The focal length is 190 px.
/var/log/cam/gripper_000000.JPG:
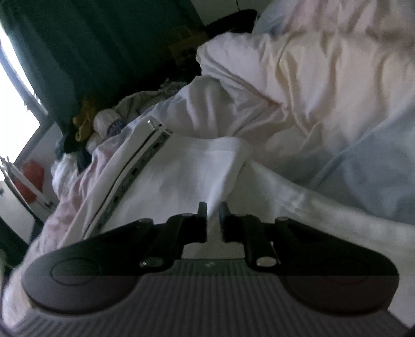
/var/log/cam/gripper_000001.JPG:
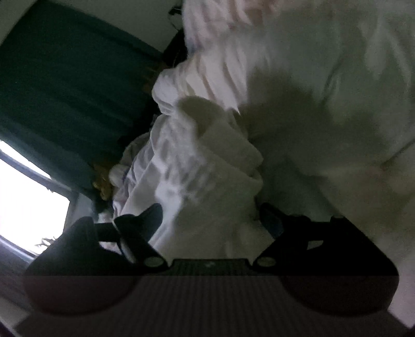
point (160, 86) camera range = 21.4 in
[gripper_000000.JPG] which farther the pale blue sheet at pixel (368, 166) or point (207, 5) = Point (207, 5)
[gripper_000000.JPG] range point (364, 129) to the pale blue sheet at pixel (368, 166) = 1.8 in
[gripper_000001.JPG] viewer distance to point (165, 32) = 59.0 in
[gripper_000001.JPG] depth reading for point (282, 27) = 6.8 in
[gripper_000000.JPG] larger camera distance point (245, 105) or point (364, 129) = Point (245, 105)
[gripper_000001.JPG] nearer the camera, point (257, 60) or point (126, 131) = Point (257, 60)
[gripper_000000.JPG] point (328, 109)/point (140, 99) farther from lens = Point (140, 99)
